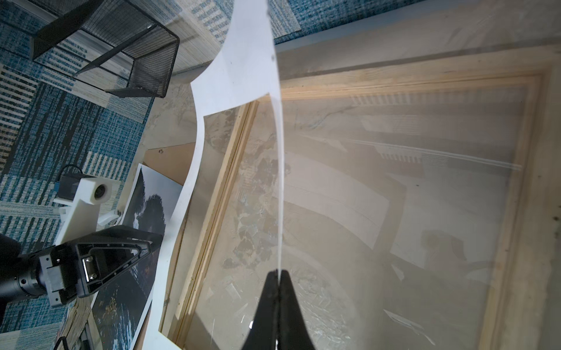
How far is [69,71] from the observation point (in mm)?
576

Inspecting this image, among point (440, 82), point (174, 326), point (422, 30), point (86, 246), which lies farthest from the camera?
point (174, 326)

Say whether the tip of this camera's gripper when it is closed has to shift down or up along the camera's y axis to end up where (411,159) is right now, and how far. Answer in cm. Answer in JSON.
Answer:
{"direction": "up", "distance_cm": 6.2}

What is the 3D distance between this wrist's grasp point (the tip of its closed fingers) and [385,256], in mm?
132

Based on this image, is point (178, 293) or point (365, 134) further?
point (178, 293)

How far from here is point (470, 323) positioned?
0.140 meters

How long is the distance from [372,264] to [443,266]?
5.2 centimetres

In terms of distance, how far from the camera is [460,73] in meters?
0.176

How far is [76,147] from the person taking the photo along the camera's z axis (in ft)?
2.004

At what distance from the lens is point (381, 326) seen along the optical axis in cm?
16.8

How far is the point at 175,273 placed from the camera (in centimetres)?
36.3

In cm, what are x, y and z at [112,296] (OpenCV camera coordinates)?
(-41.0, 28.9, 48.6)

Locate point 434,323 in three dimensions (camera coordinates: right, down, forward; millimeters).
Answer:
(121, 109, 150)

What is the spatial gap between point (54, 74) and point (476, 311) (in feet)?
3.107

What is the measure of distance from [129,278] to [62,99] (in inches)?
20.88

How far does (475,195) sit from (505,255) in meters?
0.041

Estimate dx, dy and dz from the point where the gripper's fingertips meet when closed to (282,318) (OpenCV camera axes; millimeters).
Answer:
(3, -5, -28)

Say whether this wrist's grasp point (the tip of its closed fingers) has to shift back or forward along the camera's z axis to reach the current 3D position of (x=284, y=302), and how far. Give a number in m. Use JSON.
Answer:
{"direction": "back", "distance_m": 0.022}

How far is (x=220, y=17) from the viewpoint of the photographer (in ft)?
1.213

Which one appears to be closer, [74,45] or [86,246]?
[86,246]

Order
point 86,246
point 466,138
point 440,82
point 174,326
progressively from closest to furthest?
point 466,138 < point 440,82 < point 86,246 < point 174,326

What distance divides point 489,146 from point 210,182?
362mm

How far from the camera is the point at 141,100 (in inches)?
28.37

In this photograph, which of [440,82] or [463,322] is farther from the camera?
[440,82]

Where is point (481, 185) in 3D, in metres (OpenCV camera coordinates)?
(0.159, 0.010, 0.153)

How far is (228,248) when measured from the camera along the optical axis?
0.297 metres

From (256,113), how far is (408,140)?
0.227 meters
